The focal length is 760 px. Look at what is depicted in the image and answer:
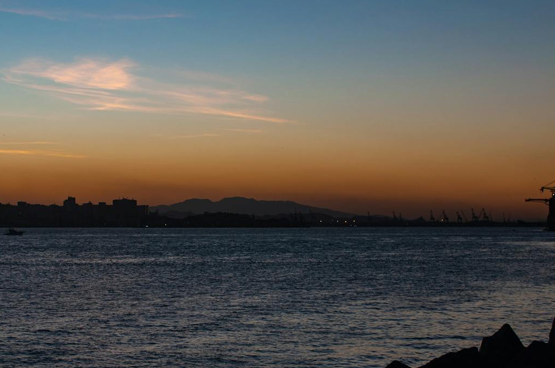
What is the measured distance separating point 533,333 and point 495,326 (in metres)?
2.01

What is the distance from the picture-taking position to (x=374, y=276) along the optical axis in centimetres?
6139

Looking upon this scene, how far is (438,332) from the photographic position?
29300 mm

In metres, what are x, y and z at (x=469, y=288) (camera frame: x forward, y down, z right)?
(49.98, 6.84, 12.36)

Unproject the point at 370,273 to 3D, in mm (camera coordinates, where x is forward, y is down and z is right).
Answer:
(65757, 7759, 7946)

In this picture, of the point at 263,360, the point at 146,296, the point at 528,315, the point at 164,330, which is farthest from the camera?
the point at 146,296

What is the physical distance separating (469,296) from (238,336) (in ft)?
67.6

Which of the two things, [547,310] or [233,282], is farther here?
[233,282]

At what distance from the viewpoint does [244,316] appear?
34390 mm

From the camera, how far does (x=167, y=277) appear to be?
62400 millimetres

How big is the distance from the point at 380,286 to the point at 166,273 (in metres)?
23.9

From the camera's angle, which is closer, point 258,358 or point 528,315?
point 258,358

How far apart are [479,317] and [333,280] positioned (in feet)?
75.4

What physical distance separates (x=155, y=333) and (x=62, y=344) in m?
4.11

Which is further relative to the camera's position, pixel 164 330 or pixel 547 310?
pixel 547 310

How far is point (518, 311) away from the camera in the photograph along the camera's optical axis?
121ft

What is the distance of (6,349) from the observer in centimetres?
2489

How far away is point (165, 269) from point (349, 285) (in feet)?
85.9

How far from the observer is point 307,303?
40448mm

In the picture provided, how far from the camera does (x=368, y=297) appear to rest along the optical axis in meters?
43.5

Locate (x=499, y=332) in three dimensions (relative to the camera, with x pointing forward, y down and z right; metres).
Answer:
(18.82, 3.64, 5.40)

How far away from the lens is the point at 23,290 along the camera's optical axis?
49.5m

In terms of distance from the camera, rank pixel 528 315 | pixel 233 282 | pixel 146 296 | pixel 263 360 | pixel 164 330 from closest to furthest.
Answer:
pixel 263 360, pixel 164 330, pixel 528 315, pixel 146 296, pixel 233 282
